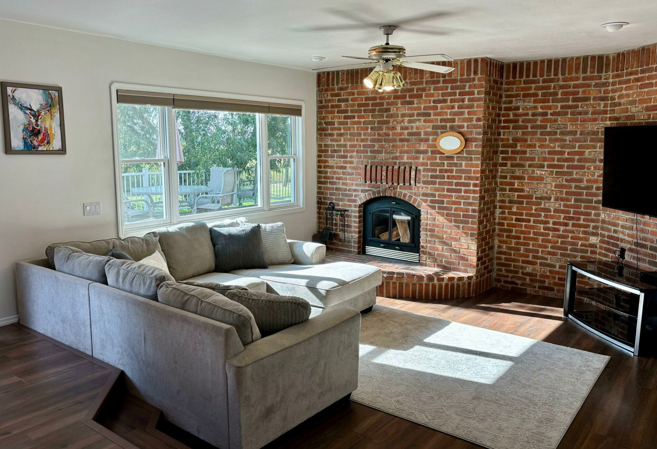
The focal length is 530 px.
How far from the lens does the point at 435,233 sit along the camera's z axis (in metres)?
5.95

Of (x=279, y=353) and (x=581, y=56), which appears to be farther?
(x=581, y=56)

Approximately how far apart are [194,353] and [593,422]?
2.35 m

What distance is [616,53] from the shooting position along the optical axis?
16.7 feet

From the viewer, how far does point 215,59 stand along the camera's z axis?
17.8 feet

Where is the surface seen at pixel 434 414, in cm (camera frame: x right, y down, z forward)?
(64, 115, 318)

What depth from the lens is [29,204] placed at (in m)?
4.12

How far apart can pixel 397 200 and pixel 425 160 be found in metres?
0.63

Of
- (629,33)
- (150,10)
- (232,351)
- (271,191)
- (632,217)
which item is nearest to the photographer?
(232,351)

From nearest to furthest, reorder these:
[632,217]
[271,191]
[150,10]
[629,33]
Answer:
[150,10] → [629,33] → [632,217] → [271,191]

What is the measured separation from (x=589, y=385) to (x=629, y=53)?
3185mm

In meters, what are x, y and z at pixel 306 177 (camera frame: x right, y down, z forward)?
(-0.28, -0.60, 6.71)

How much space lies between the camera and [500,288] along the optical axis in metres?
6.10

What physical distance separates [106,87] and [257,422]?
10.8 feet

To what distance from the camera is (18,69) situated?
398 cm

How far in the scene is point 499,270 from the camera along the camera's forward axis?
6109mm

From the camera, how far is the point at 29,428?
8.52ft

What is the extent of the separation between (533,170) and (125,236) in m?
4.22

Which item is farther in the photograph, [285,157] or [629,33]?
[285,157]

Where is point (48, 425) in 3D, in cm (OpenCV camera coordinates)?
(-139, 100, 263)

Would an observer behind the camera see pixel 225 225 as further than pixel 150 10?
Yes

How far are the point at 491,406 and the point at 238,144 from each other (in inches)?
154

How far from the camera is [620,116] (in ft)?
16.7
